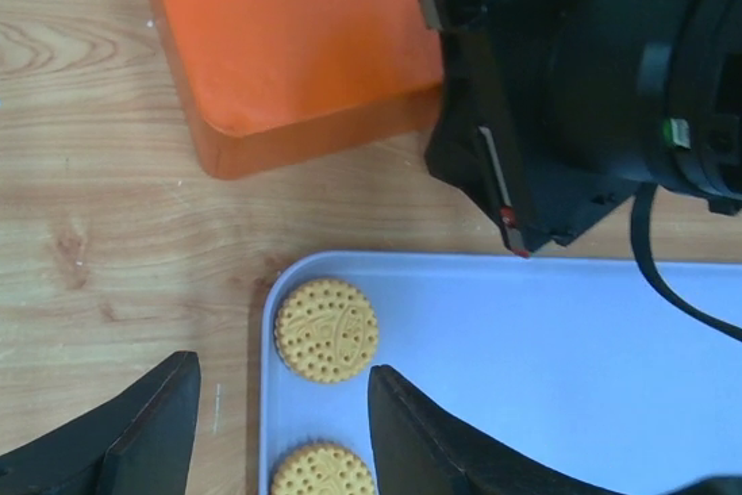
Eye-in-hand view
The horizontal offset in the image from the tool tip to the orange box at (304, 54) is 0.6 cm right.
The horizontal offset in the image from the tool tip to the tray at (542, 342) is 12.9 cm right.
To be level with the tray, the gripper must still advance 9.3 cm.
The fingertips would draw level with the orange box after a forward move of 13.0 cm.
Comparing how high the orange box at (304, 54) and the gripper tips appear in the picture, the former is higher.
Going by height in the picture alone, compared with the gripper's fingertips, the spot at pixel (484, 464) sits lower.
